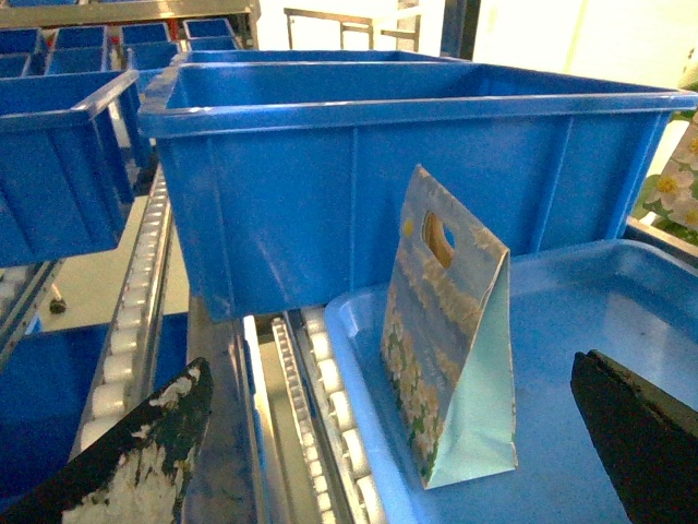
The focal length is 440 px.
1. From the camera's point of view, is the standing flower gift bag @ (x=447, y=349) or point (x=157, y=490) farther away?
The farther one is the standing flower gift bag @ (x=447, y=349).
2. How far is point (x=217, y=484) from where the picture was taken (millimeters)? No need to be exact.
Somewhere near 241 mm.
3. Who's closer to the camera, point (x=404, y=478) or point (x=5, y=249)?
Point (x=404, y=478) sits closer.
